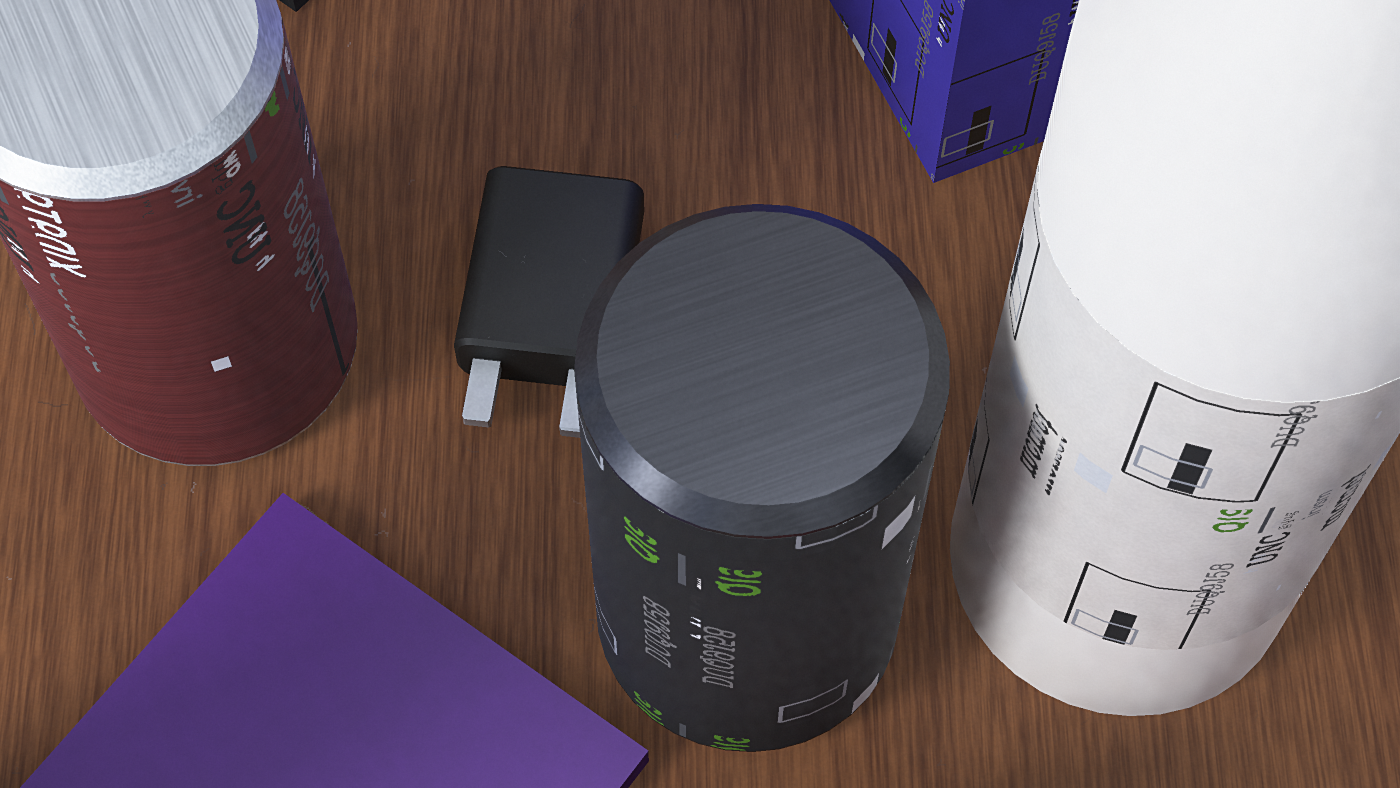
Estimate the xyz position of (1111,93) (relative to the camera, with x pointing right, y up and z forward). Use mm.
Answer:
(61, 45, 354)

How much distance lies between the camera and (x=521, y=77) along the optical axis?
0.588 meters

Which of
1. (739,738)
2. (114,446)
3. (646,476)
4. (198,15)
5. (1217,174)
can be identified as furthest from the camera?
(114,446)

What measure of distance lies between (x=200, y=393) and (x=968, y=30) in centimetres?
18.3

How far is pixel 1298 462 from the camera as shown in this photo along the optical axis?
1.317 ft

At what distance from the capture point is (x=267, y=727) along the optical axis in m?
0.504

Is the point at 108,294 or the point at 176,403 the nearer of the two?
the point at 108,294

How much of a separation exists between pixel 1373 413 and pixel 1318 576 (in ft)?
0.473

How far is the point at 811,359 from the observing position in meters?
0.415

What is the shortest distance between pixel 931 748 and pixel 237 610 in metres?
0.153

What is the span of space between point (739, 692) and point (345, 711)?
90 millimetres

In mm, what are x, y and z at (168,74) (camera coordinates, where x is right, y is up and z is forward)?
(-98, 59, 441)

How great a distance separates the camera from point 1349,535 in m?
0.533

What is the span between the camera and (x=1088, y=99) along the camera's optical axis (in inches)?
14.15

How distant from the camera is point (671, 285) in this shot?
0.422 m

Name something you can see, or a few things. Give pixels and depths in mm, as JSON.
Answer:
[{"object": "can", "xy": [756, 468], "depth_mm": 405}]

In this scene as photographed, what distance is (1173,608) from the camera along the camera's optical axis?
0.459m

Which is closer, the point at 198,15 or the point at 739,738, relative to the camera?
the point at 198,15
